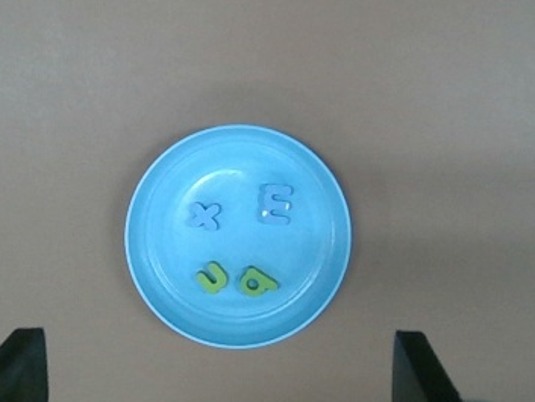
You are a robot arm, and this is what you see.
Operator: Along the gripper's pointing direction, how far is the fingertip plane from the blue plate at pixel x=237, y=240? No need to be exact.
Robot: About 37cm.
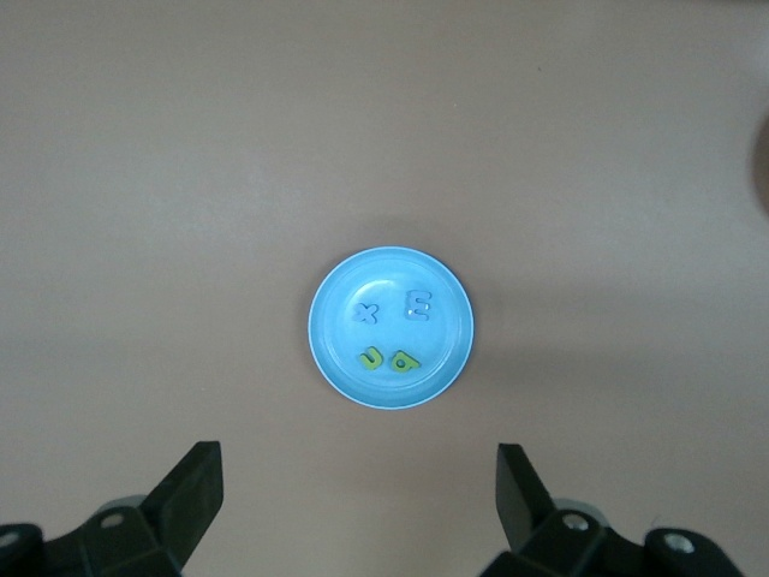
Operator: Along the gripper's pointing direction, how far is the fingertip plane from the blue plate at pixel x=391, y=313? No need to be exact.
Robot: About 42cm.
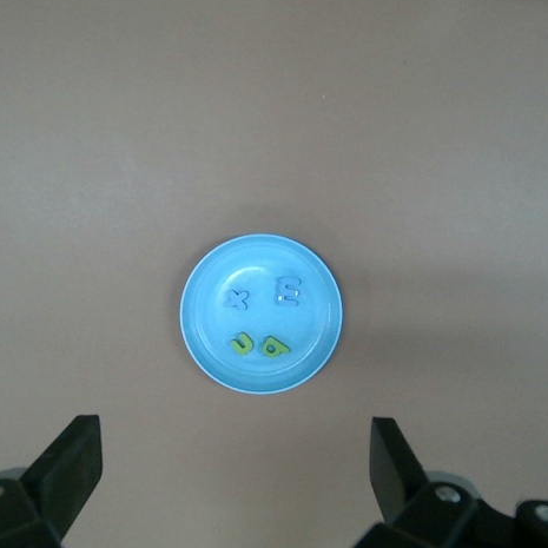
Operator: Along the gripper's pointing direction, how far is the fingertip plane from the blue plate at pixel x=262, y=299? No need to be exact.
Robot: About 42cm.
